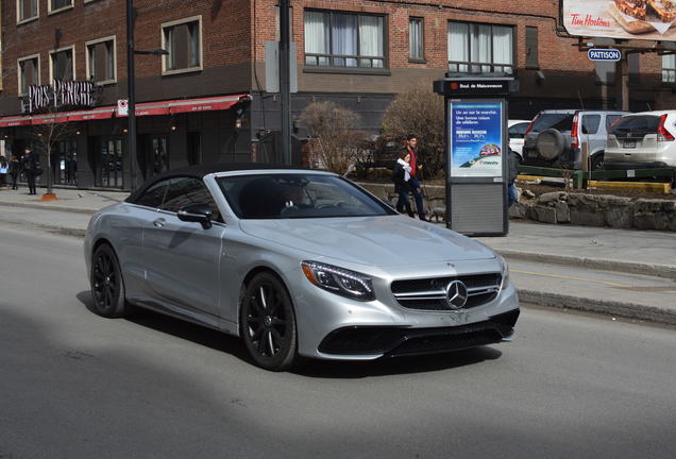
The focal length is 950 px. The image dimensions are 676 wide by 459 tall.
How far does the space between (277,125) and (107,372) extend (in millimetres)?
24507

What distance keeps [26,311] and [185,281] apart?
107 inches

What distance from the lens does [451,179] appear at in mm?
17094

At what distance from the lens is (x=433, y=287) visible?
6.62m

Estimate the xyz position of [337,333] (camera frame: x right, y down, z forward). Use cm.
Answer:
(0, 70, 645)

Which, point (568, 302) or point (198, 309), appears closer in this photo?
point (198, 309)

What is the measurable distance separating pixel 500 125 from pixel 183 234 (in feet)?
33.3

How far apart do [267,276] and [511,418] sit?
2077 mm

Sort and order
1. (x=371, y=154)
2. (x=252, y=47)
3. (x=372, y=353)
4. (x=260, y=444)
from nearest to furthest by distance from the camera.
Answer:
1. (x=260, y=444)
2. (x=372, y=353)
3. (x=371, y=154)
4. (x=252, y=47)

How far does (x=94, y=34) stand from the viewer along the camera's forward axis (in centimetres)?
3988

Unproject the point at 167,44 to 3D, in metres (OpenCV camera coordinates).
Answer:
(-6.24, -6.78, 34.91)

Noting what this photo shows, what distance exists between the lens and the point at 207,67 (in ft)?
108

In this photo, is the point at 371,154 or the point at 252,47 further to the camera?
the point at 252,47

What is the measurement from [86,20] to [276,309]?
36334 mm

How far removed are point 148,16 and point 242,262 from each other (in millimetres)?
30312

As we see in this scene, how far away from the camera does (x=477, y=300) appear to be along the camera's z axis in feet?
22.5

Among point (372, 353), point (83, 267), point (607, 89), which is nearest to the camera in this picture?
point (372, 353)

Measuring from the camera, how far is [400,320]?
21.2 ft

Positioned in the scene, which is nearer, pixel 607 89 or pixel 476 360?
pixel 476 360

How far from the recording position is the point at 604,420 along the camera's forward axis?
5836mm

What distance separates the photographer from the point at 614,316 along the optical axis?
9.69 meters

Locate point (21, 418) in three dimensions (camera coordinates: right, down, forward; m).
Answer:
(-1.95, 1.16, 5.89)

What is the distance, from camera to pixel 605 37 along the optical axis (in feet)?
106
